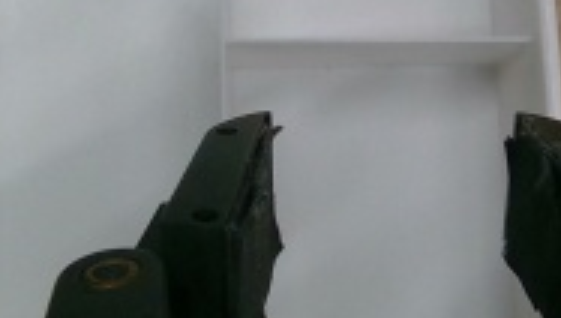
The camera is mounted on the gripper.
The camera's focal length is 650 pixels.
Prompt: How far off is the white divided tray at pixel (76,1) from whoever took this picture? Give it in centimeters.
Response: 17.5

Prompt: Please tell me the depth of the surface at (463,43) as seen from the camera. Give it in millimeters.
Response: 155

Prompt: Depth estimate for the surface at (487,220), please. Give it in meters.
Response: 0.172

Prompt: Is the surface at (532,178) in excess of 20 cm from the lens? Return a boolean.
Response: false

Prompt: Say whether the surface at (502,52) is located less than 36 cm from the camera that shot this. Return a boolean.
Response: true

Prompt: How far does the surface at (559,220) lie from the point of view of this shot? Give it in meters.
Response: 0.086

